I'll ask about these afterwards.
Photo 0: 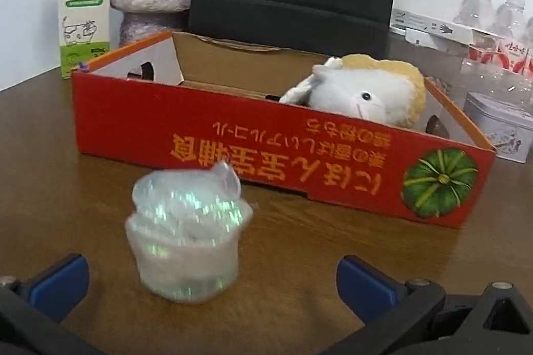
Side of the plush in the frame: right.
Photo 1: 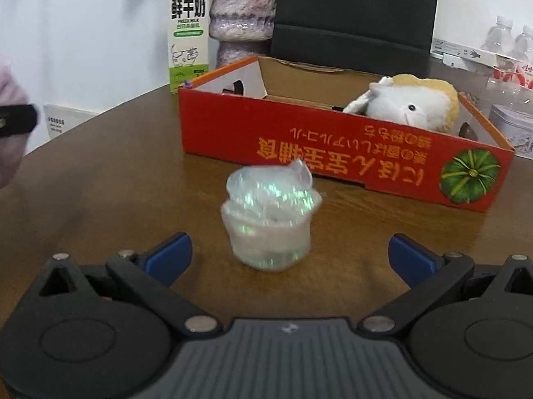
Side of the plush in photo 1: right.
